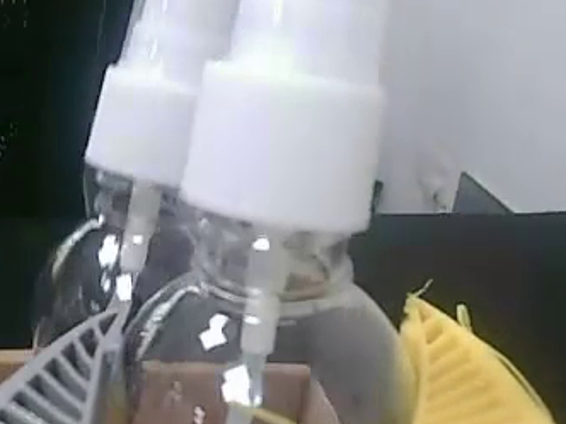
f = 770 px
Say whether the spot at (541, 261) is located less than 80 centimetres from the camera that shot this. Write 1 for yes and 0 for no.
1
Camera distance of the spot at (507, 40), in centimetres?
Approximately 126.9 centimetres
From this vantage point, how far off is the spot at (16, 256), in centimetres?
Approximately 33.0 centimetres
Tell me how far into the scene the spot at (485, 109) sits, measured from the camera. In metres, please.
Approximately 1.336 metres
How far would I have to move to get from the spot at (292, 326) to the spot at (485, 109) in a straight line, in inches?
Approximately 51.2 inches
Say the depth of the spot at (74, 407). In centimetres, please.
Approximately 9.7 centimetres
